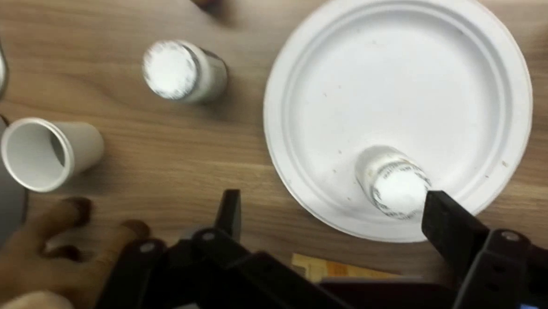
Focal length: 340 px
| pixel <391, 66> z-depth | 30.6 centimeters |
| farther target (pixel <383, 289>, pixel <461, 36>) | pixel <461, 36> |
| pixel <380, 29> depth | 30.0 centimeters |
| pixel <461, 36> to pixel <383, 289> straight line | 26.7 centimeters |
